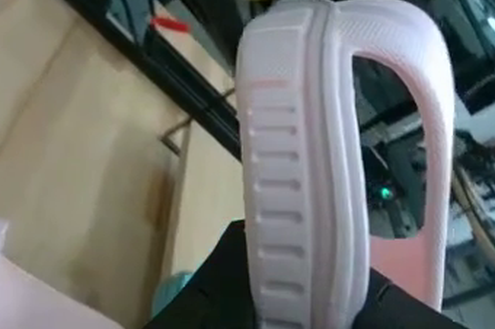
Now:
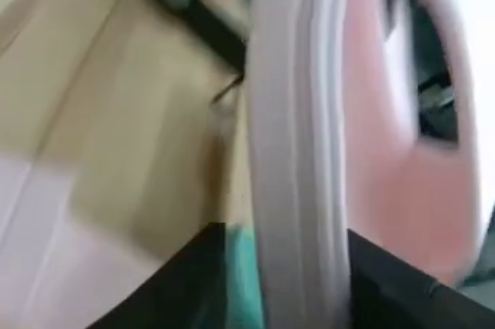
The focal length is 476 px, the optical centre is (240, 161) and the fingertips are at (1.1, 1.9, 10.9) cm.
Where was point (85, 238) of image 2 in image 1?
[18, 284]
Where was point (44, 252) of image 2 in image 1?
out of view
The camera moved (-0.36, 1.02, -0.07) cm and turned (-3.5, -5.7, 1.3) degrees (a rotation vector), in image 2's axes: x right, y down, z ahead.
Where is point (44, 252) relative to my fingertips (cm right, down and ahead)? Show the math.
Match in image 1: out of view, so can't triangulate
Depth ≈ 24.5 cm
Right of the camera = (x − centre x) × depth / focal length = (44 − 240) × 24.5 / 476 = -10.1 cm
Down from the camera = (y − centre y) × depth / focal length = (252 − 161) × 24.5 / 476 = 4.7 cm
Offset = (right, down, depth) − fingertips = (-10.1, 4.7, 24.5) − (1.1, 1.9, 10.9) = (-11.2, 2.8, 13.6) cm
If I closed now, would that point be between the fingertips? no
